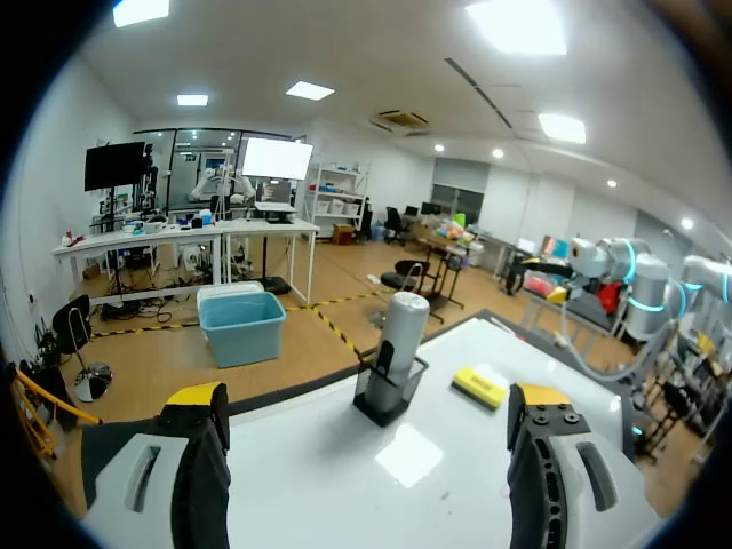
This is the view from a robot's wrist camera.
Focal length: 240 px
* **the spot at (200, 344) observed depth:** 1.35 m.
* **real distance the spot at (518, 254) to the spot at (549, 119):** 2.78 m.
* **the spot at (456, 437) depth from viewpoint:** 0.31 m.
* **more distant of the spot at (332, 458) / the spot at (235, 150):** The spot at (235, 150).
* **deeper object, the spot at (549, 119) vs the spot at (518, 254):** The spot at (518, 254).
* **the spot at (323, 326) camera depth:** 1.96 m.
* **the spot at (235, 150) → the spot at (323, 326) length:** 4.65 m.
